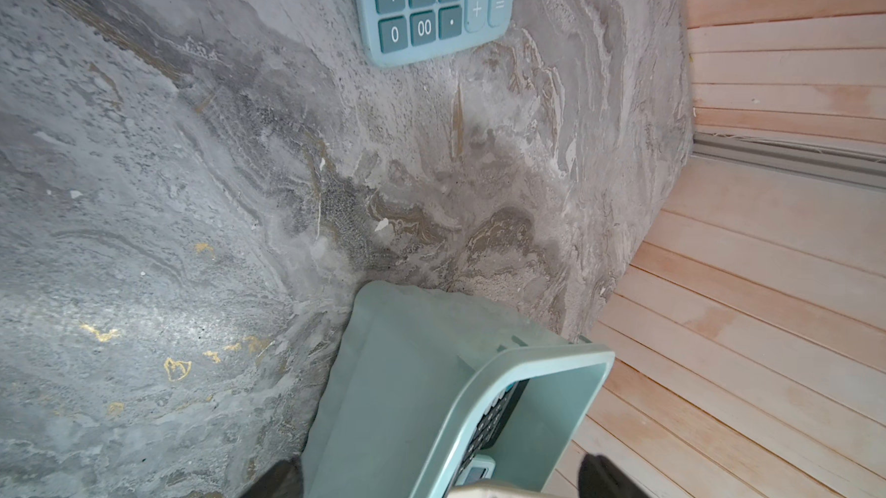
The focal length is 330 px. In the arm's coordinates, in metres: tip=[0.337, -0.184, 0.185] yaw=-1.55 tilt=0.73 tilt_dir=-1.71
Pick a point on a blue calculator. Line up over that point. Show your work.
Blue calculator: pixel (424, 17)
Spot straight below the gripper: (257, 250)
Offset right in the picture ≈ 0.116 m
Offset up in the picture ≈ 0.111 m
Picture right, in the arm's axes = (cos(yaw), sin(yaw)) = (cos(-1.55), sin(-1.55)) = (0.021, -1.000)
Picture up, in the arm's axes = (-sin(yaw), cos(yaw)) = (1.000, 0.021)
Move = offset right × picture right + offset up × picture up = 0.116 × (0.021, -1.000) + 0.111 × (1.000, 0.021) = (0.113, -0.114) m
Goal = tip + move = (0.337, -0.184) + (0.113, -0.114) = (0.450, -0.298) m
Length of the move = √(0.113² + (-0.114)²) = 0.161 m
Lined up before moving (within 0.02 m)? 0.161 ≥ 0.02, so no
